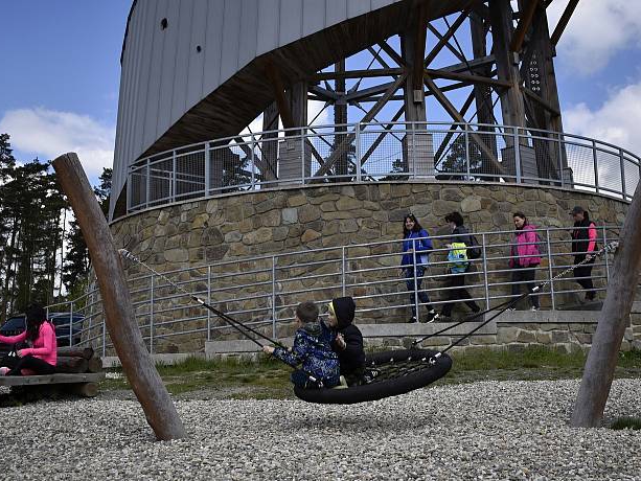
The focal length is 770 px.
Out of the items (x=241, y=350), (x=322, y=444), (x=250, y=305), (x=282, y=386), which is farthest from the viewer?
(x=250, y=305)

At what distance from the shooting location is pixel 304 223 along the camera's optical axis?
1503 centimetres

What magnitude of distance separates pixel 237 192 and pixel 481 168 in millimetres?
4913

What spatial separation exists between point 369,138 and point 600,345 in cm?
928

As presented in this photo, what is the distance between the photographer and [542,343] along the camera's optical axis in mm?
11785

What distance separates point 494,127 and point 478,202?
2.02 meters

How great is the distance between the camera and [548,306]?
14.1 meters

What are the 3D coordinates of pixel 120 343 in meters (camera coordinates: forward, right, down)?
(6.40, -1.66, 0.85)

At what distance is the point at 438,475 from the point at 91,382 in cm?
662

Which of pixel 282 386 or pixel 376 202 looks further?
pixel 376 202

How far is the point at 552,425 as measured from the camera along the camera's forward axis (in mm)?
6692

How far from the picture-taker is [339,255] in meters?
14.6

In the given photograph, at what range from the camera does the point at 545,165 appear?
1588 centimetres

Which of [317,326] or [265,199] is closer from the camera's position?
[317,326]

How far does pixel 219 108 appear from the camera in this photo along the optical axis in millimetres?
18821

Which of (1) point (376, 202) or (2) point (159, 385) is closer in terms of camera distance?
(2) point (159, 385)

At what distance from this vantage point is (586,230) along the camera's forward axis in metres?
13.5

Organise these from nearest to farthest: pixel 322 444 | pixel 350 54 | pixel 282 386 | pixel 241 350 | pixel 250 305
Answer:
1. pixel 322 444
2. pixel 282 386
3. pixel 241 350
4. pixel 250 305
5. pixel 350 54

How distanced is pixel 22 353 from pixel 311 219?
21.9 ft

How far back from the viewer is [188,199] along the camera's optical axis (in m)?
16.4

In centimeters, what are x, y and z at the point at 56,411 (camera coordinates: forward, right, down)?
(858, -293, 190)

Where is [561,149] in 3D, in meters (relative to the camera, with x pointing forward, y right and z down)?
(16.05, 5.01, -1.90)

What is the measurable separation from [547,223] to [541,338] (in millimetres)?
4076
